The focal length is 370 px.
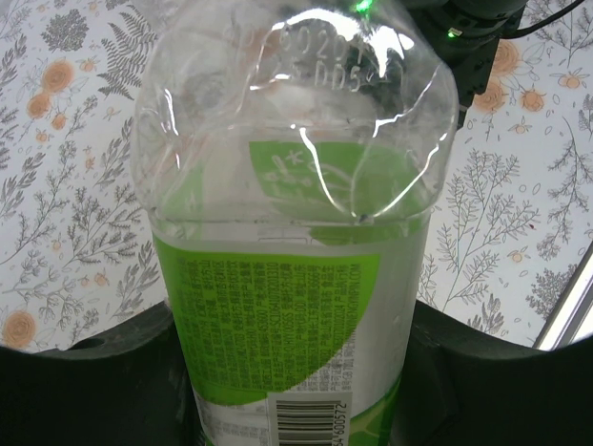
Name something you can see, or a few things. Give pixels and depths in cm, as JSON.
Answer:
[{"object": "green-labelled bottle", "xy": [291, 312], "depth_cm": 6.3}]

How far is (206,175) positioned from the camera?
0.202 ft

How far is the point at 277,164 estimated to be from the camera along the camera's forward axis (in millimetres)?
59

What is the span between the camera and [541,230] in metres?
0.327

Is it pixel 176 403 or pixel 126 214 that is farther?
pixel 126 214

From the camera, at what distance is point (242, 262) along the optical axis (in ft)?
0.198

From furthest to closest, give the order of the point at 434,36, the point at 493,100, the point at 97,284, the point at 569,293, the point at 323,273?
1. the point at 97,284
2. the point at 493,100
3. the point at 569,293
4. the point at 434,36
5. the point at 323,273

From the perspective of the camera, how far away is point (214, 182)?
2.39 inches

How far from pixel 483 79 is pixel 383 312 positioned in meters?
0.259

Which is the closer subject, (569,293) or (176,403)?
(176,403)

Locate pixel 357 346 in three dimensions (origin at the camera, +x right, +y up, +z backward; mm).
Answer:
(11, -22, -68)

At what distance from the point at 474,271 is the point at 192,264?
0.322 m

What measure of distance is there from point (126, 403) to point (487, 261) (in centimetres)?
33.3

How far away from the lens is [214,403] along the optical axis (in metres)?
0.078

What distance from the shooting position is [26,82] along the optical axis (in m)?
0.447

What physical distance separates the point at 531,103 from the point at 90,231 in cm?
46.0

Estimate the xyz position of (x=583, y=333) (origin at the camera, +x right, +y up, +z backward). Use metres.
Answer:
(0.238, -0.092, -0.309)

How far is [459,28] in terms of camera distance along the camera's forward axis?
209 mm
